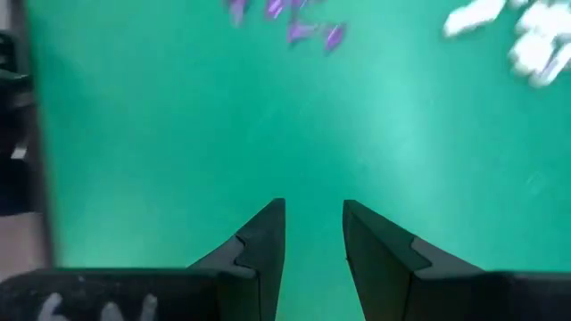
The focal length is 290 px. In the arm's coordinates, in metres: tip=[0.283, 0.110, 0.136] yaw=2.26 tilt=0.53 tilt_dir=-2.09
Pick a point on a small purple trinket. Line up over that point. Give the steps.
Small purple trinket: pixel (335, 30)
Going straight down, the gripper lands at: (333, 205)
Error right in the image ≈ 0.005 m
Error up in the image ≈ 0.141 m
Image right, in the arm's axes = (cos(yaw), sin(yaw)) = (cos(2.26), sin(2.26)) = (-0.636, 0.772)
Image up, in the arm's axes = (-sin(yaw), cos(yaw)) = (-0.772, -0.636)
Move = error right · image right + error up · image up = 0.005 · (-0.636, 0.772) + 0.141 · (-0.772, -0.636) = (-0.112, -0.086) m
Target = tip + move = (0.283, 0.110) + (-0.112, -0.086) = (0.171, 0.024) m
Length of the move = √((-0.112)² + (-0.086)²) = 0.141 m
Lined up before moving (within 0.02 m)? 0.141 ≥ 0.02, so no
